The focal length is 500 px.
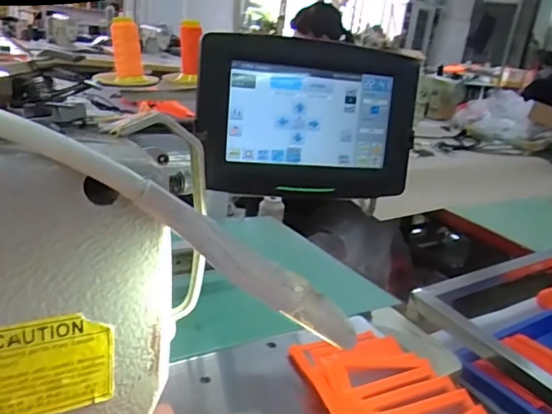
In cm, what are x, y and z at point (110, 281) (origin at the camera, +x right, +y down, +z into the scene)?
(-5.9, 2.6, 17.9)

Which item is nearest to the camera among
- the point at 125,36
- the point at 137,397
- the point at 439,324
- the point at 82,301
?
the point at 82,301

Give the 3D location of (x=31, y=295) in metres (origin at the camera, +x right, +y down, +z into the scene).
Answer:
(-0.079, 0.029, 0.163)

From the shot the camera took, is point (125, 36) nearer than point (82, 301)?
No

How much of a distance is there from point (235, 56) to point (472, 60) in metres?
2.521

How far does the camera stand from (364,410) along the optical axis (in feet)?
1.334

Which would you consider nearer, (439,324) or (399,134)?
(399,134)

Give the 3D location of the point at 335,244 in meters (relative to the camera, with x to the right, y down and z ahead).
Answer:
(0.155, 0.099, 1.321)

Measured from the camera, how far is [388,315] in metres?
0.794

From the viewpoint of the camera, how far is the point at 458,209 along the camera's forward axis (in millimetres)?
2165

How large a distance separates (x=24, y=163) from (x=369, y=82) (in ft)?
1.174

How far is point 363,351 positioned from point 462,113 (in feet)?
7.161

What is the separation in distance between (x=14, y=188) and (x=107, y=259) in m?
0.038

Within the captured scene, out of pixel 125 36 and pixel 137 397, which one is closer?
pixel 137 397

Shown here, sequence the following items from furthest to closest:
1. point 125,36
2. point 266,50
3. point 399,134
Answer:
point 125,36
point 399,134
point 266,50

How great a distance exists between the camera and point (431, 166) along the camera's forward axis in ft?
5.404

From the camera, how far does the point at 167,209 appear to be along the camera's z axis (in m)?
0.173

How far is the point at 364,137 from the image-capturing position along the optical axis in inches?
18.49

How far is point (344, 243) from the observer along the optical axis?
51.54 inches

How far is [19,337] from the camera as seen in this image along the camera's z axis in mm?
166

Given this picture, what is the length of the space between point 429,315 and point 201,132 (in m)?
0.524

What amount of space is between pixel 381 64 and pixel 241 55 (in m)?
0.133

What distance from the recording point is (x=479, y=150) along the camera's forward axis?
6.442ft
